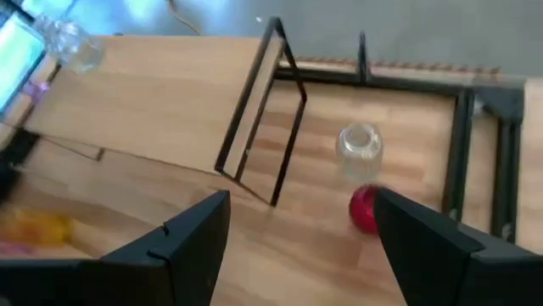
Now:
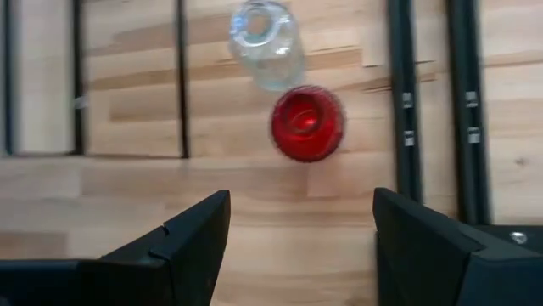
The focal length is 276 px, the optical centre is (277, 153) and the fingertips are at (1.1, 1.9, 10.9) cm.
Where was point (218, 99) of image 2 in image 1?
[309, 173]
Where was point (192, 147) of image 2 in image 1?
[279, 200]
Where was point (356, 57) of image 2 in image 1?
[419, 175]
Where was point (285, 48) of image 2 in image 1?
[371, 155]
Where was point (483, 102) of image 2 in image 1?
[516, 235]
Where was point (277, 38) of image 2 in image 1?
[368, 148]
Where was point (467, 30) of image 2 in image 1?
[509, 178]
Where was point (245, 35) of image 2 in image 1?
[349, 140]
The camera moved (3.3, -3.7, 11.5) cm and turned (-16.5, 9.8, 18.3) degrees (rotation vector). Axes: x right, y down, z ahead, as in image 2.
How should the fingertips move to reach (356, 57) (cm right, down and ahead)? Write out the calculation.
Same point in image 1: (419, 175)
Lens distortion: small
Without the rotation = (419, 175) rotated by (16.5, -9.8, -18.3) degrees = (356, 59)
Disparity in y = 59 − 57 = 2 px, too small to triangulate
Depth by eye ≈ 29.0 cm
Right of the camera = (x − centre x) × depth / focal length = (356 − 277) × 29.0 / 276 = 8.3 cm
Down from the camera = (y − centre y) × depth / focal length = (57 − 153) × 29.0 / 276 = -10.1 cm
From the fingertips = (right, down, depth) − fingertips = (8.3, -10.1, 29.0) − (1.1, 1.9, 10.9) = (7.2, -12.0, 18.1) cm
Would the fingertips close on that exact spot? no
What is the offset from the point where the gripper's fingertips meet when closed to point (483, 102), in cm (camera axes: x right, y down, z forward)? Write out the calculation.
Same point in image 1: (516, 235)
Lens distortion: small
Without the rotation = (516, 235) rotated by (16.5, -9.8, -18.3) degrees = (443, 88)
Disparity in x = 443 − 483 = -40 px
Pixels from centre = 443 − 277 = 166 px
Depth = (focal length × move right − pixels from centre × move ahead) / disparity = (276 × 3.3 − 166 × 11.5) / (-40) = (910.8 − 1909) / (-40) = -998.2 / (-40) = 25.0 cm
Right of the camera ≈ 18.9 cm
Down from the camera ≈ -4.7 cm
From the fingertips = (right, down, depth) − fingertips = (18.9, -4.7, 25.0) − (1.1, 1.9, 10.9) = (17.8, -6.6, 14.1) cm
Would the fingertips close on that exact spot? no
